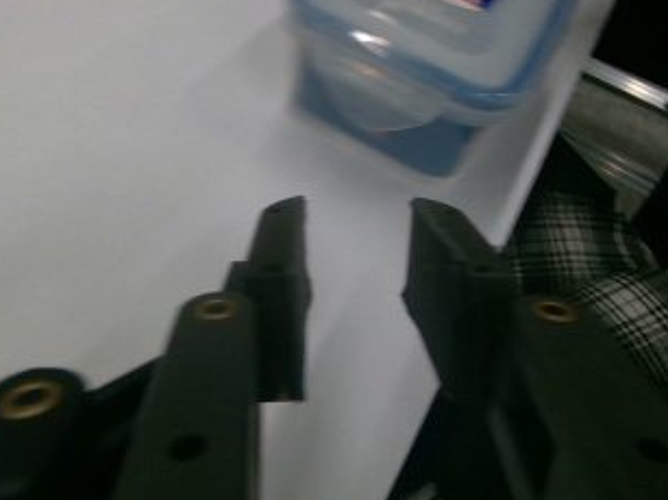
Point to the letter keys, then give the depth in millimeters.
Letter keys not visible
Depth reading at the spot at pixel (545,179) in millimeters? Just the number.
331
Find the distance between the container @ (431,72) and the camera. Answer in millimeters. Just the number.
154
